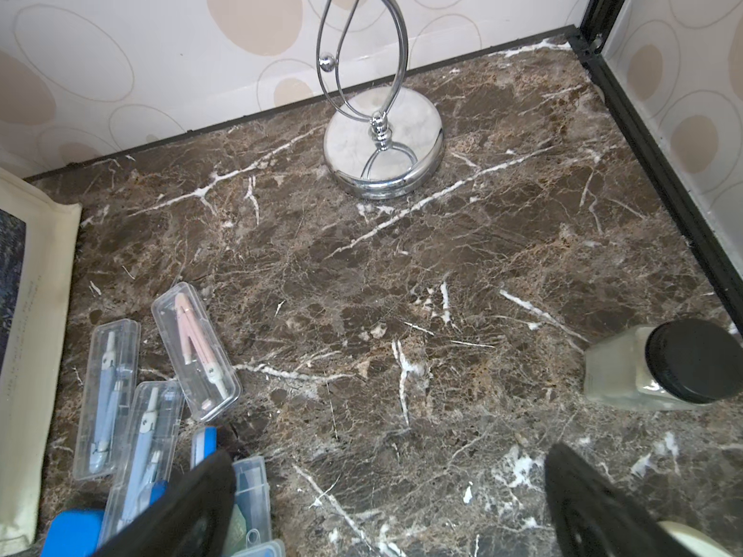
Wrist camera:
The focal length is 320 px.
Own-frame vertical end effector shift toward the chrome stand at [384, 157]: up
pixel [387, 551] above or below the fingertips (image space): below
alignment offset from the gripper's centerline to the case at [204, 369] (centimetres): 18.0 to the left; 12.0 down
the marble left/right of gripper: right
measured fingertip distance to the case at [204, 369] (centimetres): 28.1
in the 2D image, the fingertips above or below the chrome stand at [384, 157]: below
